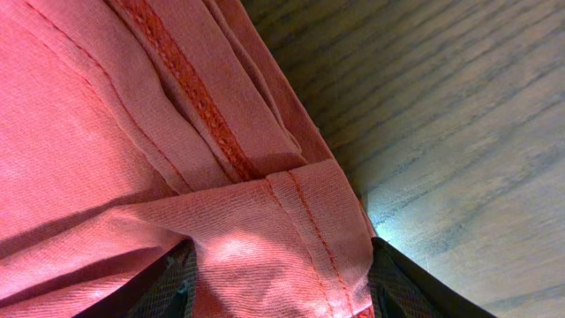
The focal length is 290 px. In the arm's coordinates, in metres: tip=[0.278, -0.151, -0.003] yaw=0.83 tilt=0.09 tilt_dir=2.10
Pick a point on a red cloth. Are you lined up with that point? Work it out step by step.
Red cloth: pixel (165, 148)
Where the gripper would land: (279, 263)
Error right in the picture ≈ -0.034 m
Error up in the picture ≈ 0.038 m
Picture right, in the arm's axes = (cos(yaw), sin(yaw)) = (cos(0.83), sin(0.83)) = (0.675, 0.738)
Picture up, in the arm's axes = (-sin(yaw), cos(yaw)) = (-0.738, 0.675)
Move = error right · picture right + error up · picture up = -0.034 · (0.675, 0.738) + 0.038 · (-0.738, 0.675) = (-0.051, 0.001) m
Target = tip + move = (0.278, -0.151) + (-0.051, 0.001) = (0.227, -0.150) m
Length of the move = √((-0.051)² + 0.001²) = 0.051 m
Lined up (within 0.02 m)? 0.051 ≥ 0.02, so no
